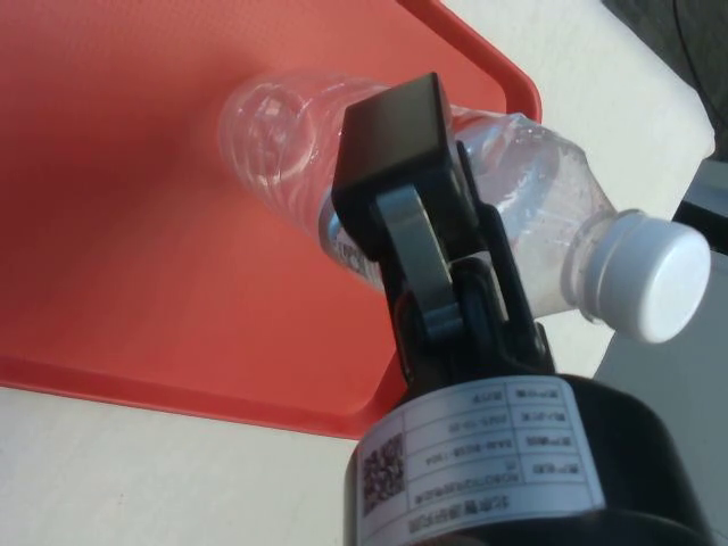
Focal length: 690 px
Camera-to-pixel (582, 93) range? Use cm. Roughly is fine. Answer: Maybe 49 cm.
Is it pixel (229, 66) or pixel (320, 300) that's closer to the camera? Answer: Pixel (229, 66) is closer to the camera.
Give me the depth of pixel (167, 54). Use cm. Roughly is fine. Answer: It's roughly 31 cm from the lens.
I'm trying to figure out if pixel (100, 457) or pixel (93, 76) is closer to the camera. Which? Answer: Pixel (93, 76), it seems.
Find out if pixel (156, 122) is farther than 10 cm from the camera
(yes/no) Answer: yes
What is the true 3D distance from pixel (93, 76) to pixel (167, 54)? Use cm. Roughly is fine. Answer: Approximately 3 cm.
